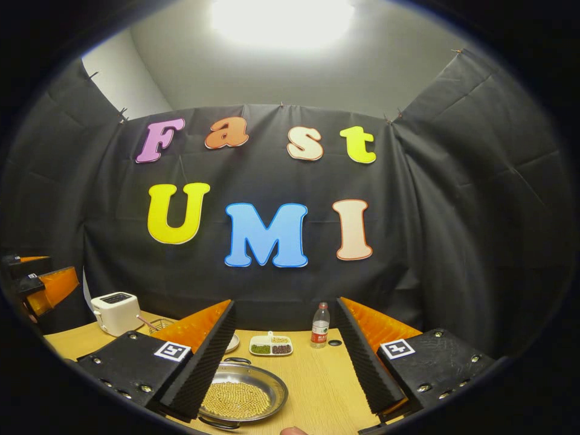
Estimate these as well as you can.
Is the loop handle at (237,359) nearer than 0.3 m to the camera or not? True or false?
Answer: false
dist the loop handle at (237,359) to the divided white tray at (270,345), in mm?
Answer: about 150 mm
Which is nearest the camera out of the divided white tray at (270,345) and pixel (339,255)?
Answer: the divided white tray at (270,345)
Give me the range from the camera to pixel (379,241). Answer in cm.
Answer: about 81.9 cm
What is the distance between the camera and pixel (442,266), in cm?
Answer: about 59.7 cm
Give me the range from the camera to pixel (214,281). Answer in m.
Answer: about 0.751 m
